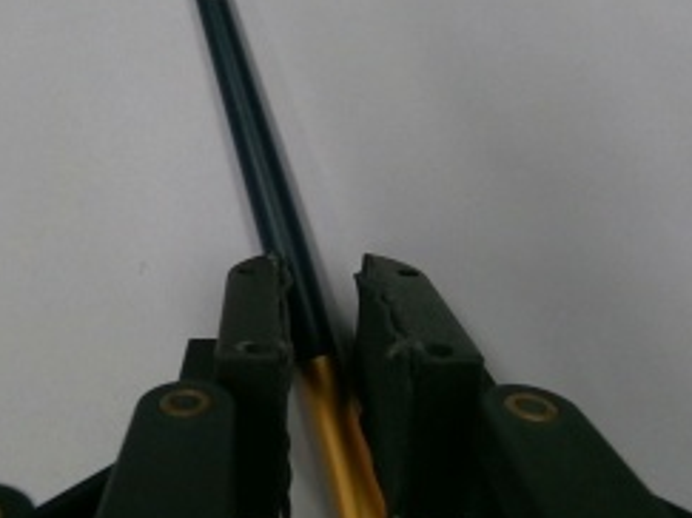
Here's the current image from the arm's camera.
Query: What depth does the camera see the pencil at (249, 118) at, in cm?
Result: It's 11.6 centimeters away.
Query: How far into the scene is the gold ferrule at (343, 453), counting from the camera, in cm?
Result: 9.1 centimeters from the camera.
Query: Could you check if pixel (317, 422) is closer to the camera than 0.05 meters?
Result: no
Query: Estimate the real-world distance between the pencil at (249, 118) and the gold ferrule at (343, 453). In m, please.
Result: Close to 0.063 meters.
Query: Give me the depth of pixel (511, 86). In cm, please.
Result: About 12.6 centimeters from the camera.
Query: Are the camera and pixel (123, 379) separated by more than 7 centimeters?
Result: yes
